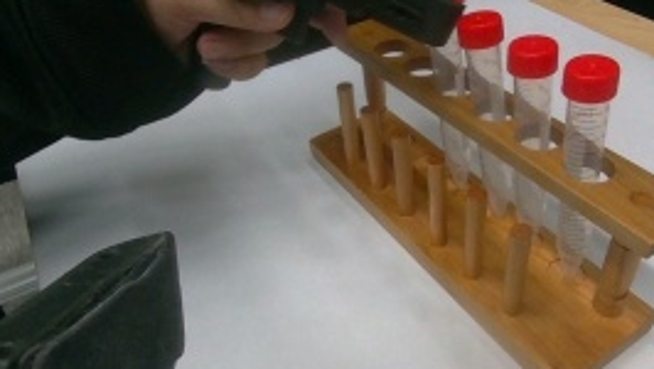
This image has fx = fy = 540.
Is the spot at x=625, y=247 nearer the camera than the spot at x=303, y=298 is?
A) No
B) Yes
B)
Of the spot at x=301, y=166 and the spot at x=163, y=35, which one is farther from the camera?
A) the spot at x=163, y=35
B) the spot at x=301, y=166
B)
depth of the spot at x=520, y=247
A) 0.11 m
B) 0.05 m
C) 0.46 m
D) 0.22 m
D)
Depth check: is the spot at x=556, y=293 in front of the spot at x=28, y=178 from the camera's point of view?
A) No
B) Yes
B)
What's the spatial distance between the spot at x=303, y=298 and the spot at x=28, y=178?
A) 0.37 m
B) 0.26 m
B)
